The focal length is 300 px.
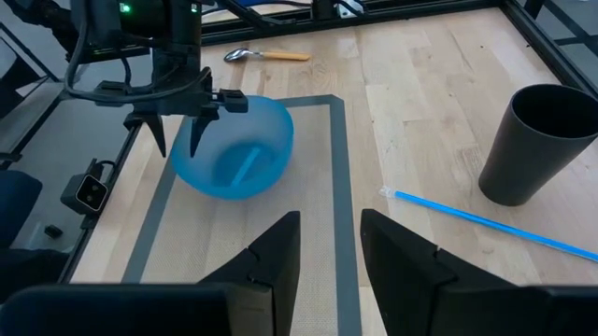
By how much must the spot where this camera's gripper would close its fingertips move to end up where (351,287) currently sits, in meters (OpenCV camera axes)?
(0.047, 0.113, 0.226)

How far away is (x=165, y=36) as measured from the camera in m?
0.330

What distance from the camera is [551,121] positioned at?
0.319m

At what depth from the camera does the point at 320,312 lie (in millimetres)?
326

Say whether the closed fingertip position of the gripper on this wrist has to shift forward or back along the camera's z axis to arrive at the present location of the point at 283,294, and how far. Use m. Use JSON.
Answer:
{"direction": "back", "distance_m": 0.040}

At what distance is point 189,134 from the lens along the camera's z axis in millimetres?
431

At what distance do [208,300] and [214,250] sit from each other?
0.378m

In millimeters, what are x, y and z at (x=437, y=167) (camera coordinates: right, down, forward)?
(189, -3, 414)

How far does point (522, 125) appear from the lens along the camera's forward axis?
0.276 m

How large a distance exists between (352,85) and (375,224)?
49.2 centimetres

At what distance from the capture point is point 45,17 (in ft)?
2.144

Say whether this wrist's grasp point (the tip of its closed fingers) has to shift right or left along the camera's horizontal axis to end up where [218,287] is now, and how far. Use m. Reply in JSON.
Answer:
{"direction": "left", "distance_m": 0.020}

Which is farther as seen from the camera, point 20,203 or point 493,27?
point 20,203

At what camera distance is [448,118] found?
46.5cm

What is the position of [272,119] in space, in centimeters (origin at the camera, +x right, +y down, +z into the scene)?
(-4.3, -7.6, 46.3)

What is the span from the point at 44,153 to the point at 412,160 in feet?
7.784

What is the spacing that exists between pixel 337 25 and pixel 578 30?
6.878 feet

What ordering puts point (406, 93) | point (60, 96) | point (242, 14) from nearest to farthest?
point (406, 93)
point (242, 14)
point (60, 96)

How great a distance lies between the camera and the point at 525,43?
1.784ft

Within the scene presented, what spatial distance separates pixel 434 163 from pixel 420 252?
38.3 centimetres

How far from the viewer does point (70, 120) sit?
2125mm

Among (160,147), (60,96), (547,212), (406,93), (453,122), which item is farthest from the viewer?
(60,96)

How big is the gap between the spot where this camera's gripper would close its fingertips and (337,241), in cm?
27.4

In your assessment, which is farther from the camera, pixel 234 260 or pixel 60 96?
pixel 60 96

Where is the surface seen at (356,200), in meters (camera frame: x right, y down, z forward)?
(0.074, 0.040, 0.402)

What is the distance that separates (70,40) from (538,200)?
96.0 centimetres

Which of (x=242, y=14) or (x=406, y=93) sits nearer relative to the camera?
(x=406, y=93)
